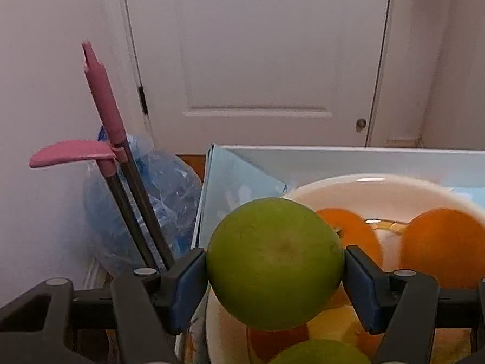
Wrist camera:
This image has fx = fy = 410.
Locate the cream bowl and estimate the distance from the camera (centimeters). If it isn't there, say unknown.
x=369, y=181, 27 cm
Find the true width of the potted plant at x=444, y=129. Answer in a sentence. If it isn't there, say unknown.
unknown
The green apple at x=275, y=262 — how wide is it in reality? Answer in a sentence. If it isn't there, say unknown.
The breadth of the green apple at x=275, y=262 is about 5 cm.
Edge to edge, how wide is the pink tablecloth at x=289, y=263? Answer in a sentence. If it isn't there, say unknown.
unknown
